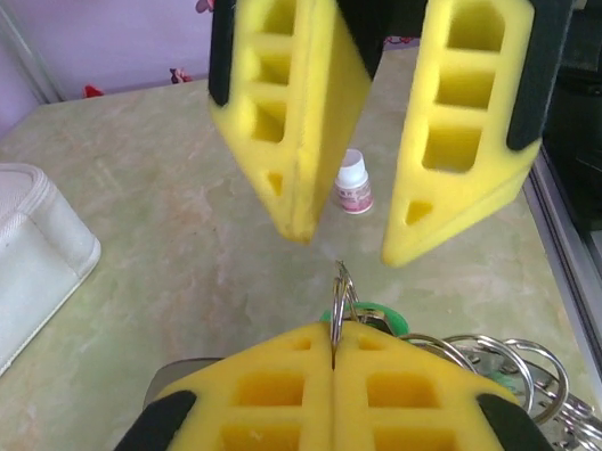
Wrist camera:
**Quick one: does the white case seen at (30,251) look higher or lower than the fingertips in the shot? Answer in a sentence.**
In the shot, the white case seen at (30,251) appears higher than the fingertips.

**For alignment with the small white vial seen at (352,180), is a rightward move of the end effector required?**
Yes.

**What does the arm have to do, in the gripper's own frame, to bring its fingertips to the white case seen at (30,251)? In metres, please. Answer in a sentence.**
It's 0.233m to the left, 0.142m down and 0.196m forward in the gripper's frame.

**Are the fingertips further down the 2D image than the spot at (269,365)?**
No.

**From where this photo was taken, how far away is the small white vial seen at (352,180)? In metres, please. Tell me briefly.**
Roughly 0.363m from the viewpoint.

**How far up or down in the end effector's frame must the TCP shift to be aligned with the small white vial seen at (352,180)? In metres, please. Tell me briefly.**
Move 0.107m down.

